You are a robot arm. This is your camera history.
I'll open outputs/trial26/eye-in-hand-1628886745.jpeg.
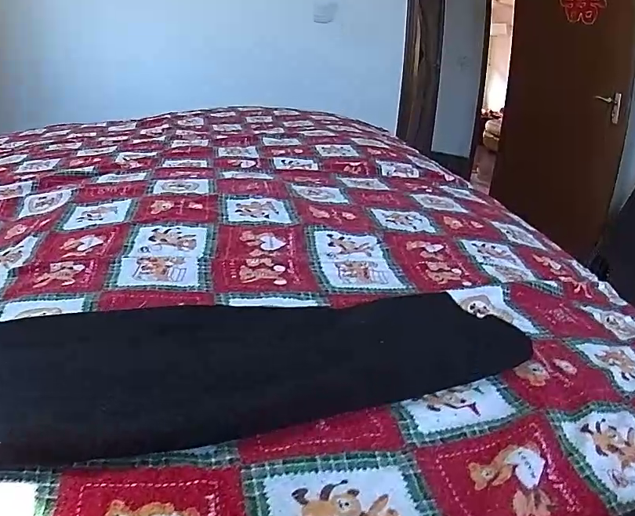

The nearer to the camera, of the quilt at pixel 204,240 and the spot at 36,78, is the quilt at pixel 204,240.
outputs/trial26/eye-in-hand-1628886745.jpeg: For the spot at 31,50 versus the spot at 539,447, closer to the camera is the spot at 539,447.
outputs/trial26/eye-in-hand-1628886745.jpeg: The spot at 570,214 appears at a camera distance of 234 centimeters.
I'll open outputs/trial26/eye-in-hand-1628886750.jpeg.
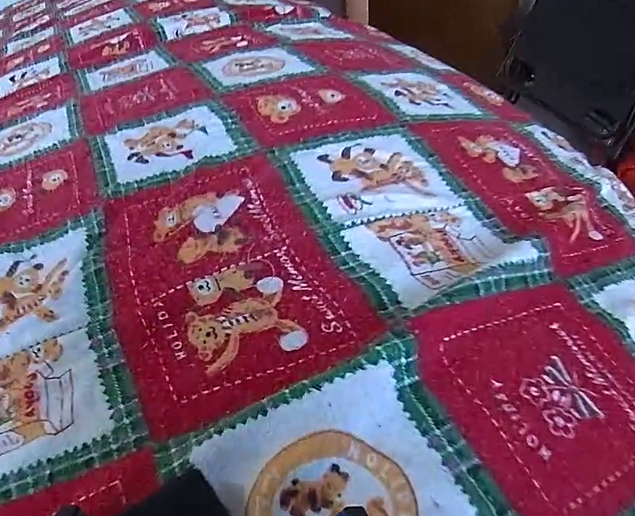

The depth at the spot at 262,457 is 14 centimeters.
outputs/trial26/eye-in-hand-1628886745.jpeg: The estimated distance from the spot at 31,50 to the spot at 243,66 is 103 centimeters.
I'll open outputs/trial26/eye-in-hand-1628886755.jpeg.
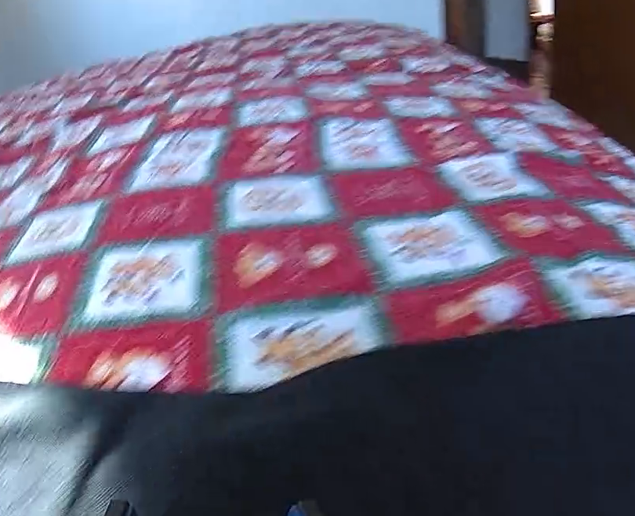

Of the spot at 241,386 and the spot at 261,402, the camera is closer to the spot at 261,402.
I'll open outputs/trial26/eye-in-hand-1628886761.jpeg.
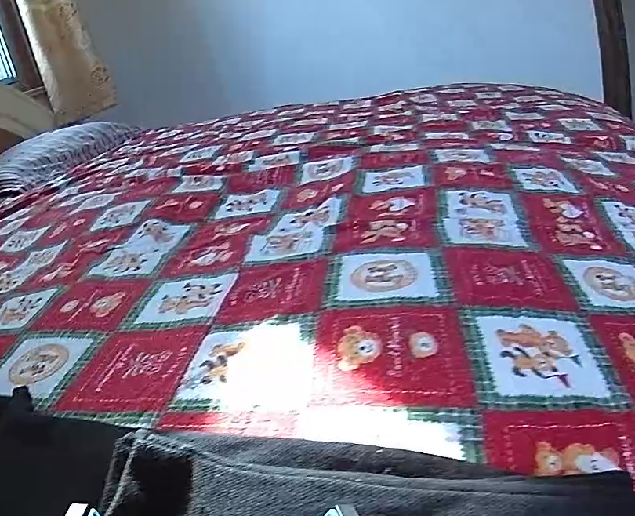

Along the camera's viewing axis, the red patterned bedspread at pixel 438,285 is 35 centimeters out.
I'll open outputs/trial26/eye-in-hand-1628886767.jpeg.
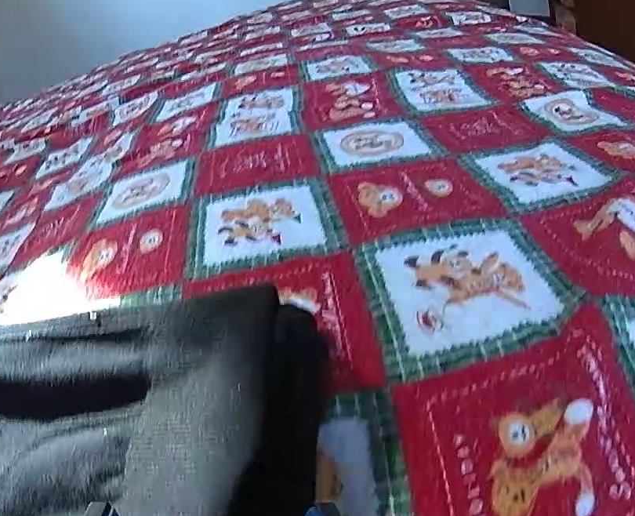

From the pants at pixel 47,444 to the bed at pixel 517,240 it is 24 centimeters.
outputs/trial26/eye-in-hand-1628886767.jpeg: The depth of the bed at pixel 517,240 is 24 centimeters.
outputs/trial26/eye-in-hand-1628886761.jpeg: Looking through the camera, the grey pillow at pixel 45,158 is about 124 centimeters away.
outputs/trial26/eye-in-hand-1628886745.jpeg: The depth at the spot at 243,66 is 225 centimeters.
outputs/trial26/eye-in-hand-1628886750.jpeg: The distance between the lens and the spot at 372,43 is 47 centimeters.
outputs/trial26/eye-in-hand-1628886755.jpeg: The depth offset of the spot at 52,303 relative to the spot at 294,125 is -26 centimeters.
